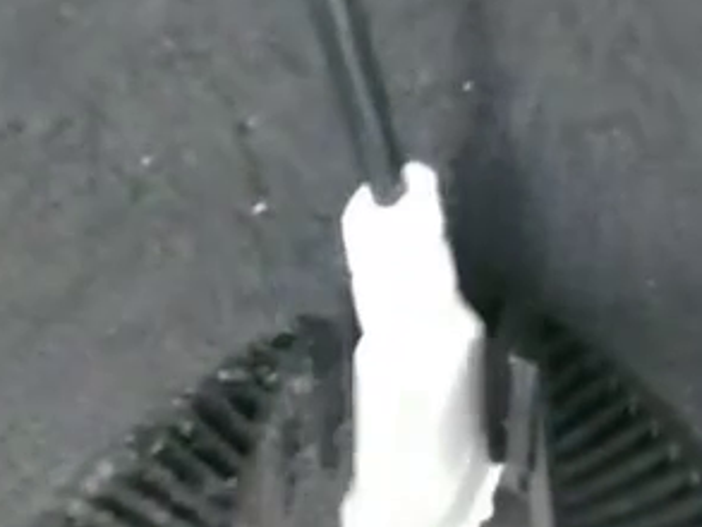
Using depth, how far is point x=15, y=68 from the small white two-prong plug seen at x=413, y=379 in inches? -> 2 inches
Using depth, how far is point x=585, y=178 from point x=77, y=65 in inches? -> 2 inches
Using depth, how far is point x=334, y=61 from point x=696, y=262 in inches? -> 2 inches
From this vantage point, how far off is the small white two-prong plug seen at x=413, y=379 in inches? -> 5 inches
What distance is point x=154, y=336 from the camera at in inches? -> 5 inches
please estimate depth for point x=77, y=65
Report lengths in inches. -> 4 inches
I need to know if point x=696, y=262 is closer than 2 inches to the camera. Write 1 for yes and 0 for no. -> 0
